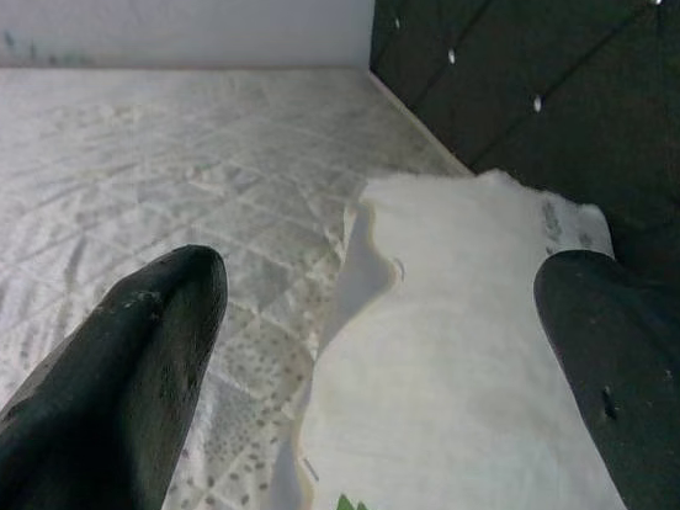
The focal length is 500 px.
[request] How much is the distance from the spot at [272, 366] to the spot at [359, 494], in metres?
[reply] 0.257 metres
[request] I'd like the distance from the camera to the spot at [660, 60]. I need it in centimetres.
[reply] 53.4 centimetres
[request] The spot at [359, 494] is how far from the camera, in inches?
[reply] 11.9 inches
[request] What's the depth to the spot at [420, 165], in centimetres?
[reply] 93.2 centimetres
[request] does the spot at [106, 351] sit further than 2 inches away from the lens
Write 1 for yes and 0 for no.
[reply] 1
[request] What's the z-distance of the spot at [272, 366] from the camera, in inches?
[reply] 21.4 inches
